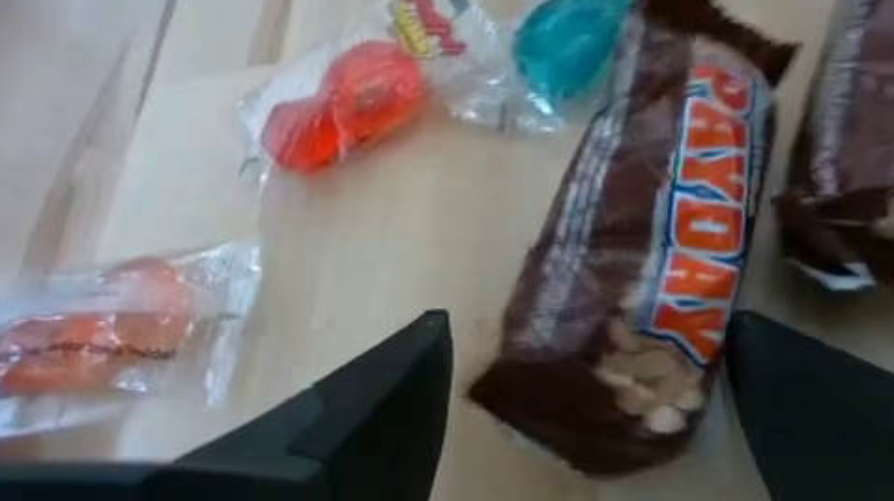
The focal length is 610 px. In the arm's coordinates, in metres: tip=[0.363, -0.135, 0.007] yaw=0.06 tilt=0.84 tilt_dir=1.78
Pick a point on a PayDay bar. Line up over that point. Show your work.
PayDay bar: pixel (653, 253)
Where the gripper would land: (592, 335)
Error right in the picture ≈ 0.012 m
Error up in the picture ≈ 0.011 m
Picture right, in the arm's axes = (cos(yaw), sin(yaw)) = (cos(0.06), sin(0.06)) = (0.998, 0.060)
Picture up, in the arm's axes = (-sin(yaw), cos(yaw)) = (-0.060, 0.998)
Move = error right × picture right + error up × picture up = 0.012 × (0.998, 0.060) + 0.011 × (-0.060, 0.998) = (0.011, 0.012) m
Goal = tip + move = (0.363, -0.135) + (0.011, 0.012) = (0.374, -0.123) m
Distance to move = √(0.011² + 0.012²) = 0.016 m
Already lined up (within 0.02 m)? 0.016 < 0.02, so yes
